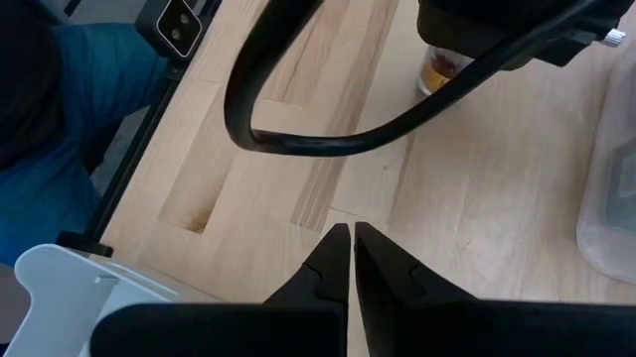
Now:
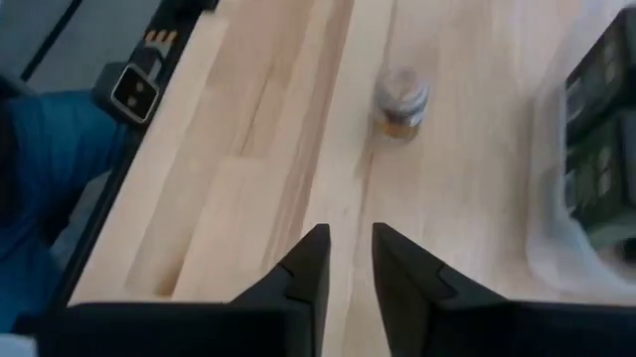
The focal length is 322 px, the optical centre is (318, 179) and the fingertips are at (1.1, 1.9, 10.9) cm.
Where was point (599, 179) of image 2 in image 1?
out of view
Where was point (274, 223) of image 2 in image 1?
[311, 171]
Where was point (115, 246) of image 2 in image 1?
[150, 182]
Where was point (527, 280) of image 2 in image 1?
[574, 262]
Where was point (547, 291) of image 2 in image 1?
[595, 275]
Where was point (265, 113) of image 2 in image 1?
[310, 59]
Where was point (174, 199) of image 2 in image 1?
[210, 140]
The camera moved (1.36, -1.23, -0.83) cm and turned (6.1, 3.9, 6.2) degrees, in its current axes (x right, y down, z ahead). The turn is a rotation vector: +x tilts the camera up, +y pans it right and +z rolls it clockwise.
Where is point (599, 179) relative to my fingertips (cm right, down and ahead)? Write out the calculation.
Same point in image 1: out of view, so can't triangulate
Estimated depth ≈ 17.7 cm
Right of the camera ≈ 15.7 cm
Down from the camera ≈ 0.0 cm
From the fingertips = (right, down, depth) - fingertips = (15.7, 0.0, 17.7) - (1.1, 1.9, 10.9) = (14.6, -1.9, 6.8) cm
Is that point where the fingertips would close? no
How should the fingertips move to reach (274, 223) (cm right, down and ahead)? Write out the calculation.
Same point in image 1: (311, 171)
Lens distortion: small
With the camera's turn undone = (311, 171) rotated by (-6.1, -3.9, -6.2) degrees = (290, 207)
Shift in x = 290 - 274 = 16 px
Pixels from centre = 290 - 318 = -28 px
Depth = (focal length · move right - pixels from centre · move ahead) / shift = (322 · 1.36 - (-28) · (-0.83)) / 16 = (437.92 - 23.24) / 16 = 414.68 / 16 = 25.9 cm
Right of the camera = (x - centre x) · depth / focal length = (274 - 318) · 25.9 / 322 = -3.5 cm
Down from the camera = (y - centre y) · depth / focal length = (223 - 179) · 25.9 / 322 = 3.5 cm
From the fingertips = (right, down, depth) - fingertips = (-3.5, 3.5, 25.9) - (1.1, 1.9, 10.9) = (-4.6, 1.6, 15.0) cm
Is that point where the fingertips would close? no
